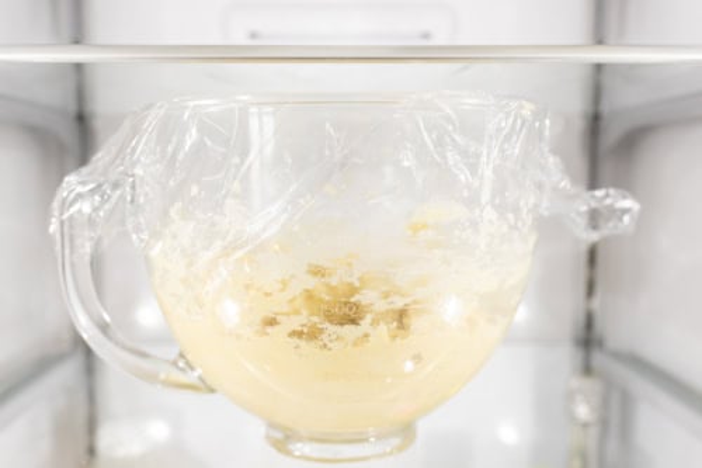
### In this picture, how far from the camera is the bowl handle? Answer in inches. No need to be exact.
29

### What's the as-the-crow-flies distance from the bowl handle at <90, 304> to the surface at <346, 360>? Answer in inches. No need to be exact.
6

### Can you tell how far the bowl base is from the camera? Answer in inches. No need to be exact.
28

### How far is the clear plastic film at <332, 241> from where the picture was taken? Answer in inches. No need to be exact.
26

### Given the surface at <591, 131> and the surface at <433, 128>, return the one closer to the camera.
surface at <433, 128>

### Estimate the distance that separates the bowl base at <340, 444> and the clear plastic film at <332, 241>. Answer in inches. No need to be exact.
5

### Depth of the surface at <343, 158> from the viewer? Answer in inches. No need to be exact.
27

